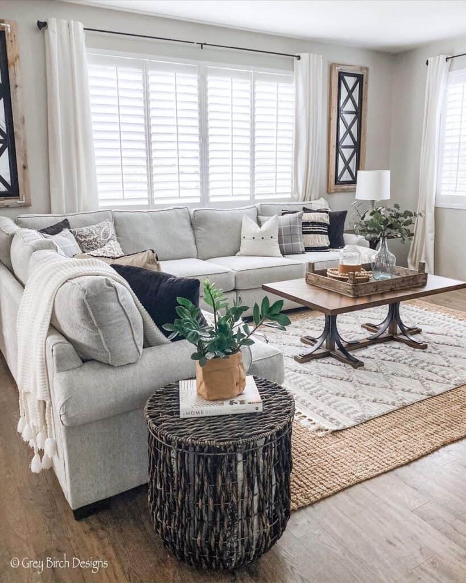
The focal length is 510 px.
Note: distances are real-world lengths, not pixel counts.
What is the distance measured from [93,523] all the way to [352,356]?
6.88 feet

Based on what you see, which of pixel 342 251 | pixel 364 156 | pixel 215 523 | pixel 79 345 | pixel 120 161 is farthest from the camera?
pixel 364 156

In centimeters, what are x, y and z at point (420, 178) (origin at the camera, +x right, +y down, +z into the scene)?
(215, -130, 583)

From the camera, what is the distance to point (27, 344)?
201 cm

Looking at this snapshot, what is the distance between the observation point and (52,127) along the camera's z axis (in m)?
4.20

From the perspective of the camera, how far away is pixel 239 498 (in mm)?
1567

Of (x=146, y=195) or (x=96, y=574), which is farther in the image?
(x=146, y=195)

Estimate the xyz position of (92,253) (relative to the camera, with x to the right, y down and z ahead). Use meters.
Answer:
(-1.02, -0.28, 3.70)

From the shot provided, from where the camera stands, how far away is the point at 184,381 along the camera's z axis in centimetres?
185

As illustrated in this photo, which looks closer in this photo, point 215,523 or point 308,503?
point 215,523

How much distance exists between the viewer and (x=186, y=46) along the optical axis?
476cm

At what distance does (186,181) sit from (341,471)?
11.6 ft

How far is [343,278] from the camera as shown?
11.2 ft

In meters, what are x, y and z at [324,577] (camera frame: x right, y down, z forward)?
(0.29, 0.91, 1.61)

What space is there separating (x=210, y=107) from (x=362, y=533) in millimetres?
4190

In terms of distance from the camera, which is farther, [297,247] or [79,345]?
[297,247]

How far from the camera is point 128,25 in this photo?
4.45 meters

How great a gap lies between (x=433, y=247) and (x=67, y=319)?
5.01 metres

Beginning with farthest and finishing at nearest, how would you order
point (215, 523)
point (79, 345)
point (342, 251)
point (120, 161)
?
point (120, 161)
point (342, 251)
point (79, 345)
point (215, 523)

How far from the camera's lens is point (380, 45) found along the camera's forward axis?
224 inches

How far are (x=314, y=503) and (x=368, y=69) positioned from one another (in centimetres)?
540

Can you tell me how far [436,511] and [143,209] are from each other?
372cm

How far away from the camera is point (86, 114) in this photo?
14.1 feet
